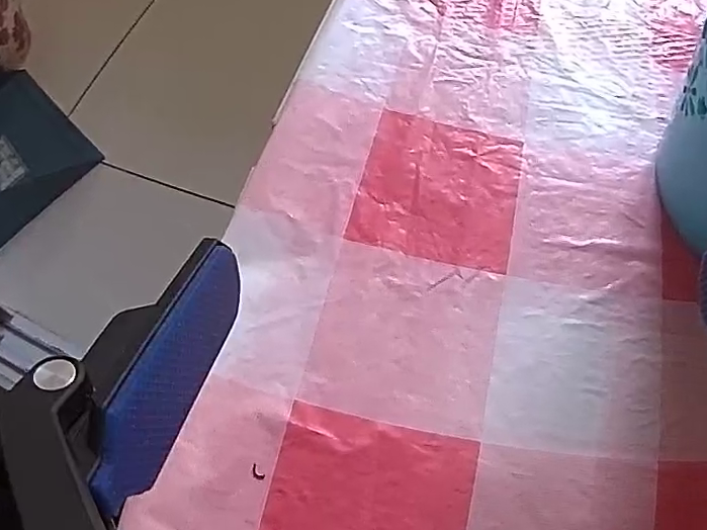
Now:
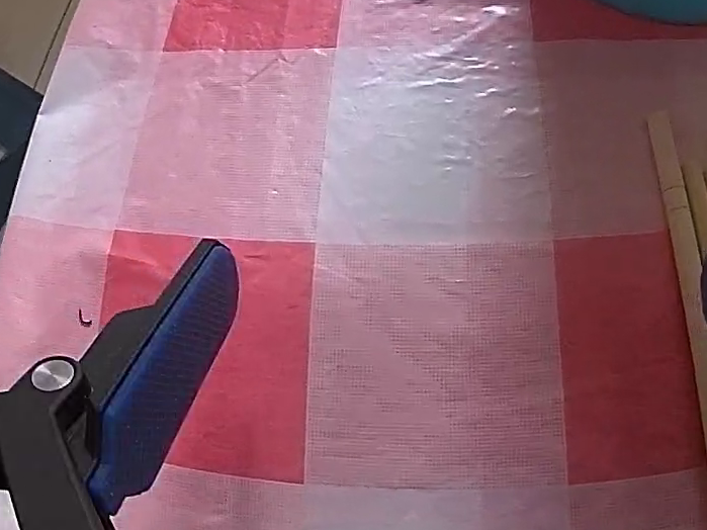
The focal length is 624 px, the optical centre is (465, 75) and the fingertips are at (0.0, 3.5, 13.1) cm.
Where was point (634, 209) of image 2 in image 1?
out of view
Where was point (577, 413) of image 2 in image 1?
out of view
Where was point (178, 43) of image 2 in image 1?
[359, 235]
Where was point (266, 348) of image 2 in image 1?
[431, 520]
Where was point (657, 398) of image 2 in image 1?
out of view
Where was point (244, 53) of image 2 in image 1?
[423, 261]
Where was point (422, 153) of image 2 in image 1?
[570, 381]
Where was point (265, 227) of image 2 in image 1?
[438, 422]
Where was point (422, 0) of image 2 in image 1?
[579, 246]
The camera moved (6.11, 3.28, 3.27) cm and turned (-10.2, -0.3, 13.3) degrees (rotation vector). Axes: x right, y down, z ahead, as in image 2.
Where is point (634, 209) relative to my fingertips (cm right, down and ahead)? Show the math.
Same point in image 1: out of view, so can't triangulate
Estimated depth ≈ 14.4 cm
Right of the camera ≈ 4.1 cm
Down from the camera ≈ 3.2 cm
Offset = (right, down, depth) - fingertips = (4.1, 3.2, 14.4) - (0.0, 3.5, 13.1) = (4.1, -0.3, 1.3) cm
Between the fingers? maybe
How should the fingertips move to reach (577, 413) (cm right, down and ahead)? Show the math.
Same point in image 1: out of view, so can't triangulate
Estimated depth ≈ 11.7 cm
Right of the camera ≈ 2.4 cm
Down from the camera ≈ 7.2 cm
Offset = (right, down, depth) - fingertips = (2.4, 7.2, 11.7) - (0.0, 3.5, 13.1) = (2.4, 3.7, -1.4) cm
Between the fingers? no
